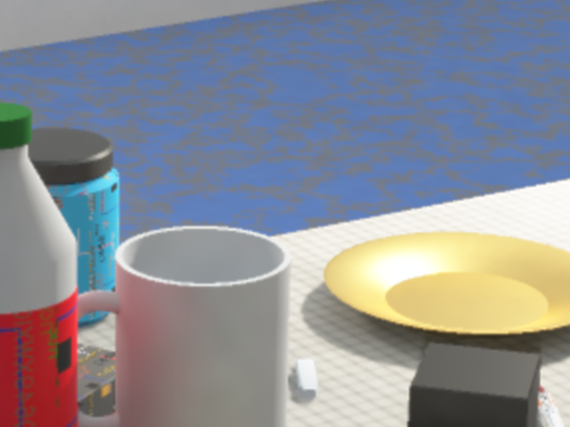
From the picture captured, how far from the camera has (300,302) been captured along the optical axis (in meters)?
1.232

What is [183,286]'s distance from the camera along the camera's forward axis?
93.9cm

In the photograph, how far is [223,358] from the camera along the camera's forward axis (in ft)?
3.121

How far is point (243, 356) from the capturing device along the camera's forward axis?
3.134 feet

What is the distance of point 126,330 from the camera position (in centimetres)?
96.6
